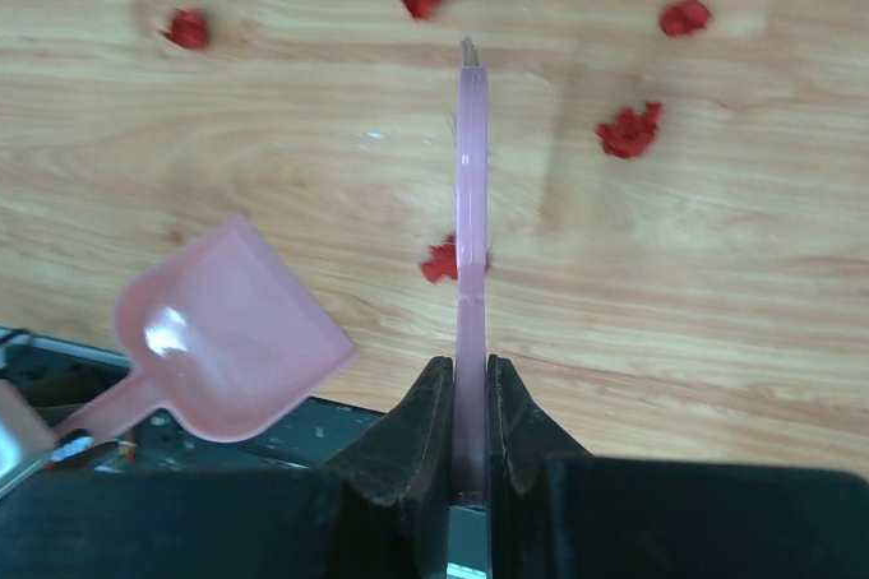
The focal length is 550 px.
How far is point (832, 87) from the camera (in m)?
0.310
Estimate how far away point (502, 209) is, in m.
0.376
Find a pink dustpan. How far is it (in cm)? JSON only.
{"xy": [234, 343], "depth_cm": 37.2}
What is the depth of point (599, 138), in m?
0.349
